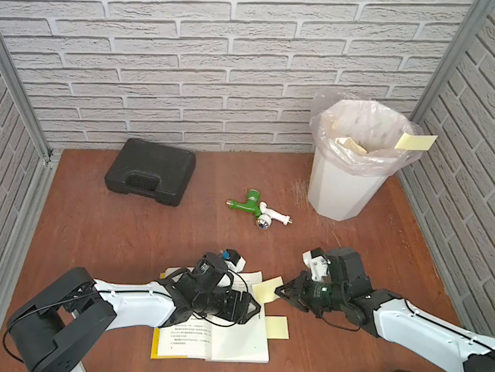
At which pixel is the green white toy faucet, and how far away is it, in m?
(265, 215), 1.044 m
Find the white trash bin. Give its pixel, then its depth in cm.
(341, 194), 95.5 cm
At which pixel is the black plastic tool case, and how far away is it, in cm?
(163, 173), 108.9 cm
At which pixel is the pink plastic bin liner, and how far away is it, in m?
(350, 143), 0.843 m
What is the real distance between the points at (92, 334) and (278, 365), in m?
0.53
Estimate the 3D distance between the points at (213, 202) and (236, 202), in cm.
7.2
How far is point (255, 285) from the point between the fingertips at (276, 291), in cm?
5.4
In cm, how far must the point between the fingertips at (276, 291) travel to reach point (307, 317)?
10.2
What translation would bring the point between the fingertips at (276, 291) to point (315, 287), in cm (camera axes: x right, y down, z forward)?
6.3, -3.6, -9.5
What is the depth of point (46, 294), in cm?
49.4
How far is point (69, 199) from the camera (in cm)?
111.0
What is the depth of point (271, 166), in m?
1.21
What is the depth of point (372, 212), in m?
1.09
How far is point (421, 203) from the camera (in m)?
1.13
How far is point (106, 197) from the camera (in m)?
1.11
